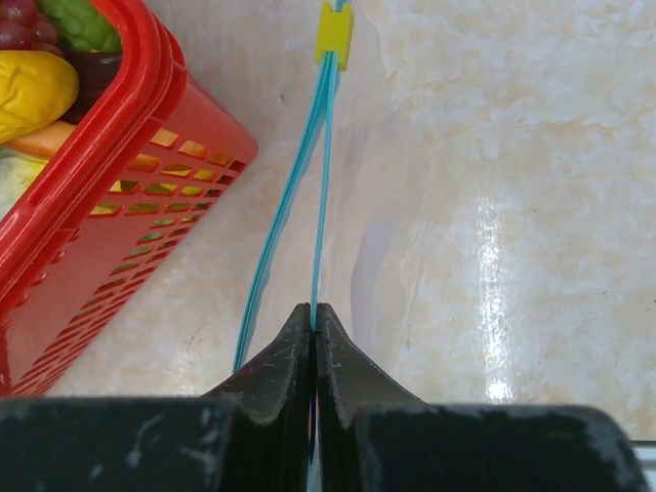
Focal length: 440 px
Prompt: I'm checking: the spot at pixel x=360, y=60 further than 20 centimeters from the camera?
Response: yes

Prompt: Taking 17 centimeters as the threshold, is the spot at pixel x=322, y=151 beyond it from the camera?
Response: yes

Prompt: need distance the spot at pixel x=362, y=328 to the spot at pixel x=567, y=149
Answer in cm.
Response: The Euclidean distance from the spot at pixel x=362, y=328 to the spot at pixel x=567, y=149 measures 22 centimeters.

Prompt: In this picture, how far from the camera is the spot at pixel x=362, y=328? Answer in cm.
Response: The spot at pixel x=362, y=328 is at a depth of 38 centimeters.

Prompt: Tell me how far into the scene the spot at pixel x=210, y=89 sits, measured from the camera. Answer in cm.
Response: The camera sees the spot at pixel x=210, y=89 at a depth of 39 centimeters.

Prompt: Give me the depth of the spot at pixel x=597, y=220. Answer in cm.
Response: The spot at pixel x=597, y=220 sits 35 centimeters from the camera.

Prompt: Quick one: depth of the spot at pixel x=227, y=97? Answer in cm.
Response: From the look of it, the spot at pixel x=227, y=97 is 38 centimeters from the camera.

